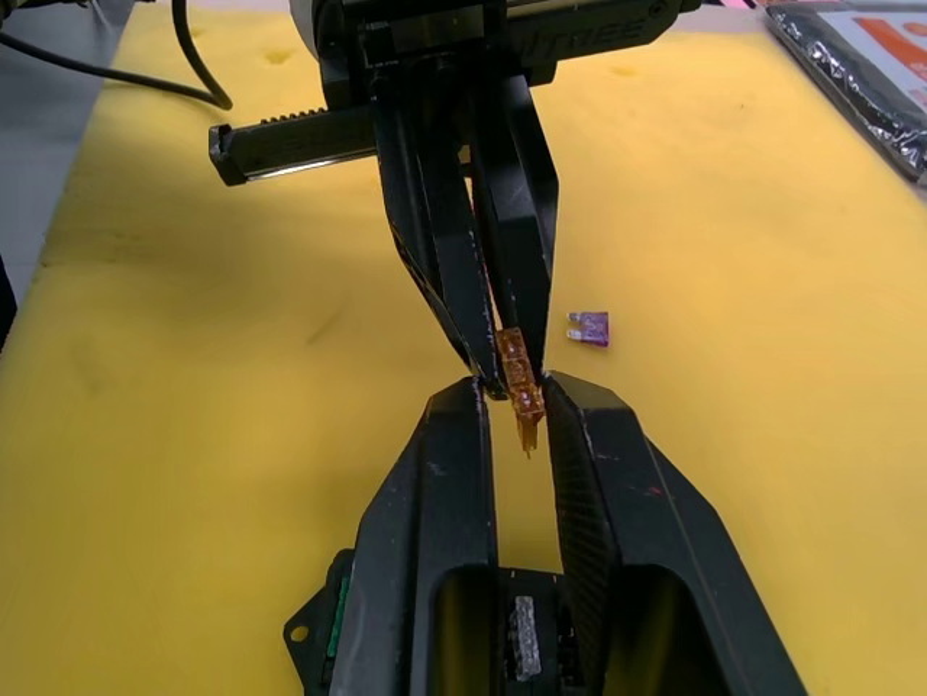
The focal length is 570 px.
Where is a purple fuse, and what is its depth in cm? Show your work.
Pixel: (588, 332)
Edge pixels: (569, 329), (609, 329)
Apparent size = 609 - 569 = 40 px
True size: about 1.7 cm
Depth = focal length * true size / apparent size = 570 * 1.7 / 40 = 24.2 cm
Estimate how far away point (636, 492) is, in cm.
6.7
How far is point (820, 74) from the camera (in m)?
0.45
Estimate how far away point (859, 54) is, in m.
0.46
